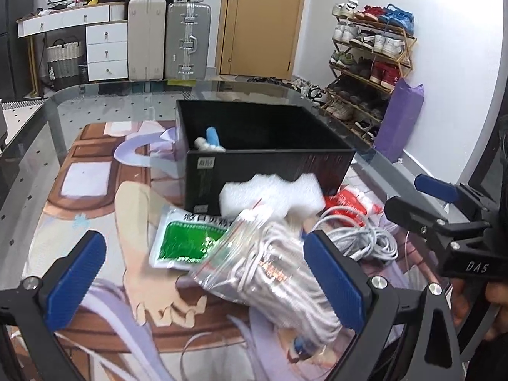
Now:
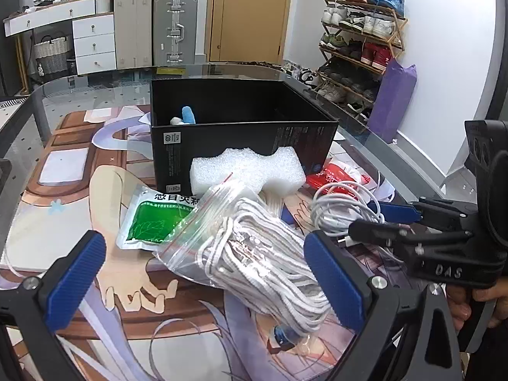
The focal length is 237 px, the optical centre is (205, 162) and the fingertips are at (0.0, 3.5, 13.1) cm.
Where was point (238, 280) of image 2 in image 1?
[267, 297]
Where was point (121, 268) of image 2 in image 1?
[151, 285]
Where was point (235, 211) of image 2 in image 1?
[264, 235]
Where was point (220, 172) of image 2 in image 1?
[250, 197]
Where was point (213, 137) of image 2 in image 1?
[244, 163]
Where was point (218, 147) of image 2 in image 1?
[248, 173]
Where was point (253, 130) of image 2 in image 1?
[280, 157]
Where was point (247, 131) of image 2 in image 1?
[274, 159]
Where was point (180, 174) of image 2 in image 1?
[208, 195]
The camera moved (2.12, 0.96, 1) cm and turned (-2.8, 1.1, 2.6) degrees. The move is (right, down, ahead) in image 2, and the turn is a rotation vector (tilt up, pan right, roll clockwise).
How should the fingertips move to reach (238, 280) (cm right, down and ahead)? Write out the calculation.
Match in image 1: (267, 297)
Lens distortion: too large to triangulate
Depth ≈ 12.0 cm
Right of the camera ≈ 1.9 cm
Down from the camera ≈ 6.6 cm
Offset = (right, down, depth) - fingertips = (1.9, 6.6, 12.0) - (0.0, 3.5, 13.1) = (1.9, 3.1, -1.1) cm
Would closing now pinch that exact spot? no
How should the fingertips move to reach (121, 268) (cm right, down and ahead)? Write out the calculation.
Match in image 1: (151, 285)
Lens distortion: too large to triangulate
Depth ≈ 15.2 cm
Right of the camera ≈ -6.1 cm
Down from the camera ≈ 7.7 cm
Offset = (right, down, depth) - fingertips = (-6.1, 7.7, 15.2) - (0.0, 3.5, 13.1) = (-6.1, 4.2, 2.1) cm
Would closing now pinch that exact spot? no
